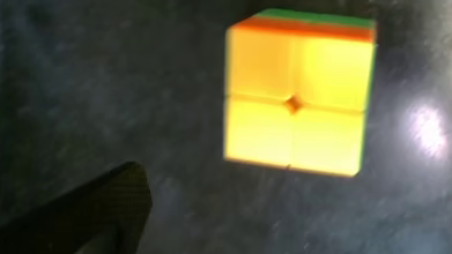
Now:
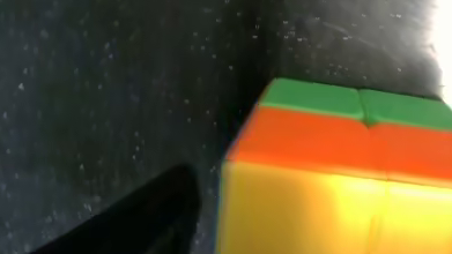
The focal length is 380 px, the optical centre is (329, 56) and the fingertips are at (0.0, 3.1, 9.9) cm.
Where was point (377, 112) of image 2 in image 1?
[321, 20]
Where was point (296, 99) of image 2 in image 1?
[277, 14]
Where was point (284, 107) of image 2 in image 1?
[269, 16]
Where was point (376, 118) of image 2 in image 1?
[317, 21]
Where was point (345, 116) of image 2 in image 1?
[302, 20]
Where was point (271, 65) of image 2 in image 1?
out of view
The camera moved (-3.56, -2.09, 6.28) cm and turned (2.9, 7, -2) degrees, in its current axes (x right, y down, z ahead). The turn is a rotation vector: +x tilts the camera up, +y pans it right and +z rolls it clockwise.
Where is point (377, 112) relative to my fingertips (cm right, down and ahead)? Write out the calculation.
Match in image 1: (321, 20)
Lens distortion: small
Without the rotation = (321, 20) rotated by (-2.9, -7, 2) degrees = (275, 38)
Shift in x = 275 - 377 = -102 px
Pixels from centre = 275 - 329 = -54 px
Depth = (focal length * move right - pixels from centre * move ahead) / shift = (380 * (-3.56) - (-54) * 6.28) / (-102) = (-1352.8 - (-339.12)) / (-102) = -1013.68 / (-102) = 9.9 cm
Right of the camera = (x - centre x) * depth / focal length = (377 - 329) * 9.9 / 380 = 1.3 cm
Down from the camera = (y - centre y) * depth / focal length = (112 - 56) * 9.9 / 380 = 1.5 cm
Offset = (right, down, depth) - fingertips = (1.3, 1.5, 9.9) - (0.0, 3.1, 9.9) = (1.3, -1.6, 0.0) cm
Would the fingertips close on that exact spot? maybe
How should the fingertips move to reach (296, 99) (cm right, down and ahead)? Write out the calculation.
Match in image 1: (277, 14)
Lens distortion: small
Without the rotation = (277, 14) rotated by (-2.9, -7, 2) degrees = (230, 30)
Shift in y = 30 - 99 = -69 px
Pixels from centre = 30 - 56 = -26 px
Depth = (focal length * move down - pixels from centre * move ahead) / shift = (380 * (-2.09) - (-26) * 6.28) / (-69) = (-794.2 - (-163.28)) / (-69) = -630.92 / (-69) = 9.1 cm
Right of the camera = (x - centre x) * depth / focal length = (296 - 329) * 9.1 / 380 = -0.8 cm
Down from the camera = (y - centre y) * depth / focal length = (99 - 56) * 9.1 / 380 = 1.0 cm
Offset = (right, down, depth) - fingertips = (-0.8, 1.0, 9.1) - (0.0, 3.1, 9.9) = (-0.8, -2.1, -0.8) cm
Would the fingertips close on that exact spot? no
